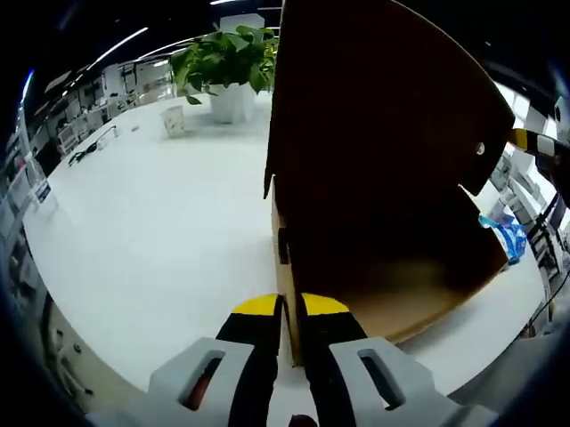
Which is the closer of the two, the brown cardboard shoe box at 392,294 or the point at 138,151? brown cardboard shoe box at 392,294
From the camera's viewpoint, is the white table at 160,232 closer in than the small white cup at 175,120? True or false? True
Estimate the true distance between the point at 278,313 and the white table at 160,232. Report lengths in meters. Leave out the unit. 0.220
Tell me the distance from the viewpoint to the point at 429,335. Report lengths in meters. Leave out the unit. 0.141
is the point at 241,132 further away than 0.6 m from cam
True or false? False
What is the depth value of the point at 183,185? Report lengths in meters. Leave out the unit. 0.287
